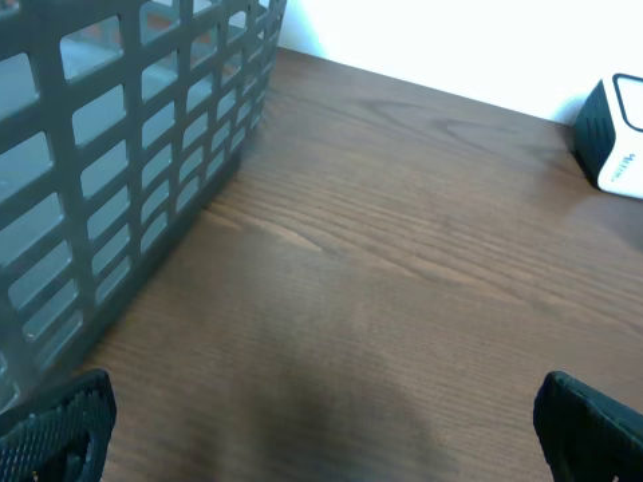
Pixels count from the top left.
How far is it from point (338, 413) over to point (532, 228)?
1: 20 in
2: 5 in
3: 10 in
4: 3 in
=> 3
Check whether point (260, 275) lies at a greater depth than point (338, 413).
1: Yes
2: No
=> 1
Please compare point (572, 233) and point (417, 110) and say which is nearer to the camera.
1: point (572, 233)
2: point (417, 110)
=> 1
